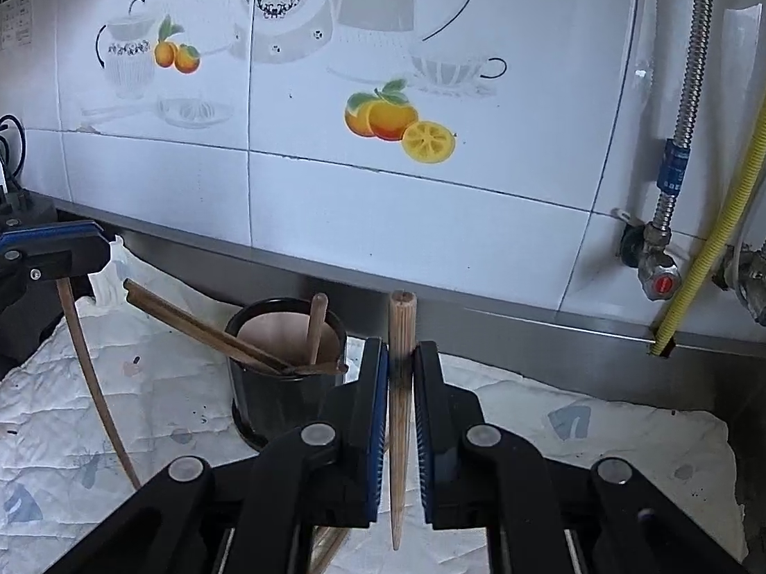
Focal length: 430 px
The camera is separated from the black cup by thirty-one centimetres.
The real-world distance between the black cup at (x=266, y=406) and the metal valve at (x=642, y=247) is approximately thirty-five centimetres.
